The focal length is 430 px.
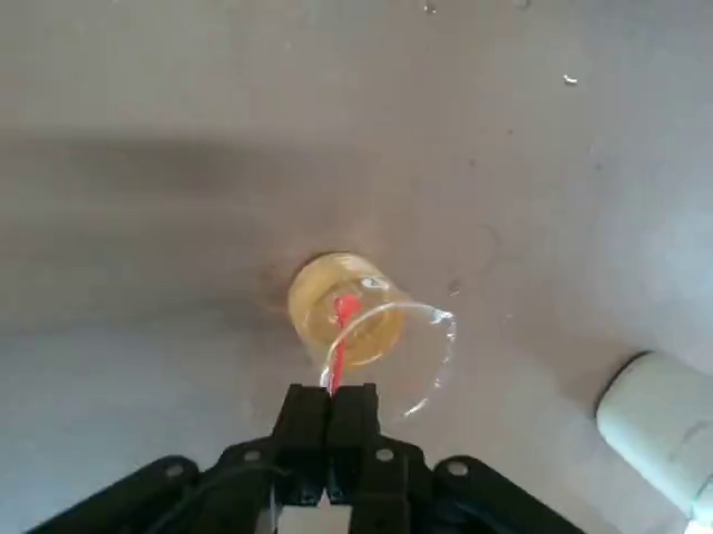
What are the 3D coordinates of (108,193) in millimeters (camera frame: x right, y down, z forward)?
(-139, -44, 237)

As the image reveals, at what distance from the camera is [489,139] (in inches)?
12.07

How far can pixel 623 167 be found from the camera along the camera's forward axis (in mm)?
361

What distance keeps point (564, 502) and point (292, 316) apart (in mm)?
485

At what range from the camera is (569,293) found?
398 millimetres

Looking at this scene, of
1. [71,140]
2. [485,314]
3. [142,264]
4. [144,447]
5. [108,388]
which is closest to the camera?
[71,140]

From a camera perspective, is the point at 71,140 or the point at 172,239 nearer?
the point at 71,140

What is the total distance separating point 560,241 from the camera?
369mm

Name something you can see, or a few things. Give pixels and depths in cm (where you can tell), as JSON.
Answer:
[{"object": "measuring cup", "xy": [384, 338], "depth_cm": 28.8}, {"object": "thin red rod", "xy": [339, 358]}]

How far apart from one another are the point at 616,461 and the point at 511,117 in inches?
19.41

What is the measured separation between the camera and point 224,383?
30.9 centimetres

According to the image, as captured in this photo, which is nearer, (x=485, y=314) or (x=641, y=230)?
(x=485, y=314)

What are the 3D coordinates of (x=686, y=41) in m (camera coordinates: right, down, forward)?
(0.254, -0.179, 0.334)

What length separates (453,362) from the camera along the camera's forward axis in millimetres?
381

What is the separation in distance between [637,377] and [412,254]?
0.320 meters

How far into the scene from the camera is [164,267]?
0.862 feet

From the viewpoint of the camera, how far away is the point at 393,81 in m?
0.267

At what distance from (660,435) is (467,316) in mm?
243
